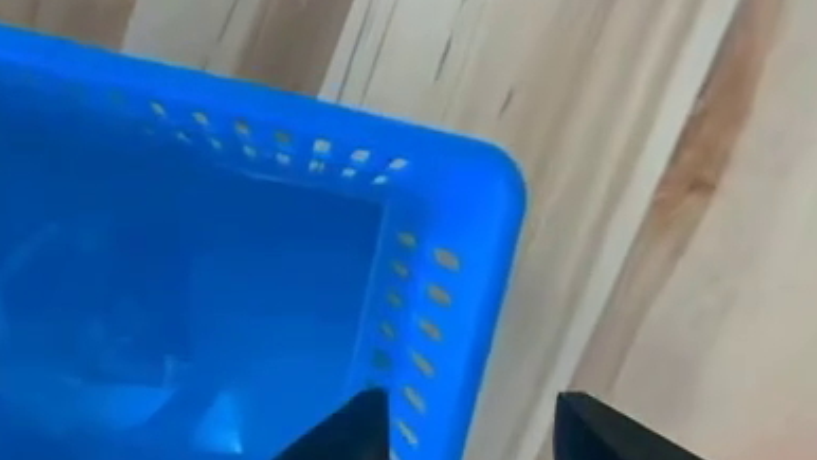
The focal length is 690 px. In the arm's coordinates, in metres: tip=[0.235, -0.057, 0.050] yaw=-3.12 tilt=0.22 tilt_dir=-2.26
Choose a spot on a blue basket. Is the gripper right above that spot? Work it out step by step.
Blue basket: at (102, 321)
Where the gripper would land: (442, 361)
Gap right in the picture ≈ -0.079 m
Gap up in the picture ≈ 0.006 m
Picture right, in the arm's axes = (cos(yaw), sin(yaw)) = (cos(-3.12), sin(-3.12)) = (-1.000, -0.022)
Picture up, in the arm's axes = (-sin(yaw), cos(yaw)) = (0.022, -1.000)
Move = gap right × picture right + gap up × picture up = -0.079 × (-1.000, -0.022) + 0.006 × (0.022, -1.000) = (0.079, -0.004) m
Goal = tip + move = (0.235, -0.057) + (0.079, -0.004) = (0.314, -0.061) m
Length of the move = √(0.079² + (-0.004)²) = 0.079 m
Lined up (within 0.02 m)? 0.079 ≥ 0.02, so no
